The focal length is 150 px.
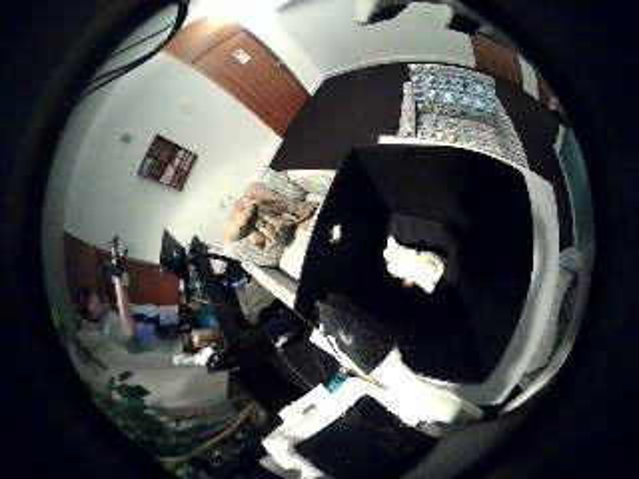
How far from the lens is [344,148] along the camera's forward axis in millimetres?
1574

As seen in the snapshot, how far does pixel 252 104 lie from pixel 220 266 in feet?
8.741

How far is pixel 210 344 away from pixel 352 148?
931 mm

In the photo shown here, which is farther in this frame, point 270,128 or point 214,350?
point 270,128

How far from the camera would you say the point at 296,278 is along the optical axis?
3.066 ft

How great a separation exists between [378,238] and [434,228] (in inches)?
6.46

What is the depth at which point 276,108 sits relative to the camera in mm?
2059

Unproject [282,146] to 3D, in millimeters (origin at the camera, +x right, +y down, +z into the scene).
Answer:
(-572, -1501, 2280)

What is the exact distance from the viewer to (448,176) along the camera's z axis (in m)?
0.178

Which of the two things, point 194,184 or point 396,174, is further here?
point 194,184

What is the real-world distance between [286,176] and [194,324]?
4.019 feet

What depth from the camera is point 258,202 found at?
82.2 cm

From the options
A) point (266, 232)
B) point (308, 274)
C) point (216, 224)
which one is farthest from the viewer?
point (216, 224)

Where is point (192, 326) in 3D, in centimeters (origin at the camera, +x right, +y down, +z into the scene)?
(-83.4, 61.4, 72.2)

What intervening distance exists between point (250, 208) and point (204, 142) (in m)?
1.743

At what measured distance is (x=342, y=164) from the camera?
0.216m

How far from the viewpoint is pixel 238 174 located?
2066 mm

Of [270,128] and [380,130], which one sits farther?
[270,128]

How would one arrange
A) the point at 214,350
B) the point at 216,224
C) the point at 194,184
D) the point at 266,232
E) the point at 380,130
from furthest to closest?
the point at 216,224, the point at 194,184, the point at 380,130, the point at 266,232, the point at 214,350

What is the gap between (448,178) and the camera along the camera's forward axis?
0.181 metres

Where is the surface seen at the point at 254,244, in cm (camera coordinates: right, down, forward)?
(-37.3, 5.4, 86.8)

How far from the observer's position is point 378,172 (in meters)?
0.256

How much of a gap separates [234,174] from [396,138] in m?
2.261
